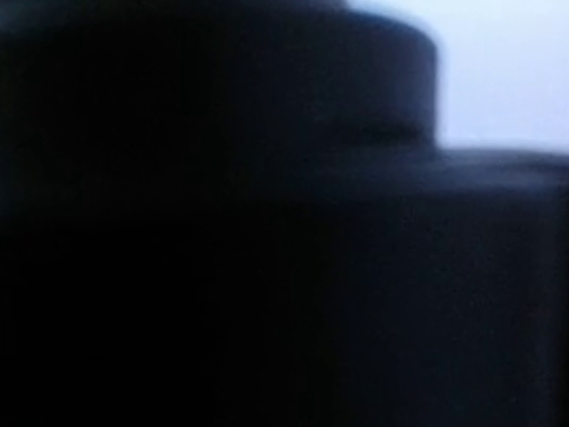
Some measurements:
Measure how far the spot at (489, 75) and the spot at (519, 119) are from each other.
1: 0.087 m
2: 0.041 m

2

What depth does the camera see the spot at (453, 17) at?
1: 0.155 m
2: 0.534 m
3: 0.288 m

2

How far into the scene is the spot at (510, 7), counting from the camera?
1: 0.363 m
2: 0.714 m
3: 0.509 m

3

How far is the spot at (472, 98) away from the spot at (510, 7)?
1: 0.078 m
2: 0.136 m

1

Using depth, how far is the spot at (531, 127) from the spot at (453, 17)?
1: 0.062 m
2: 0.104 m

2

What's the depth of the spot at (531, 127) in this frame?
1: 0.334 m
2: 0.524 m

2

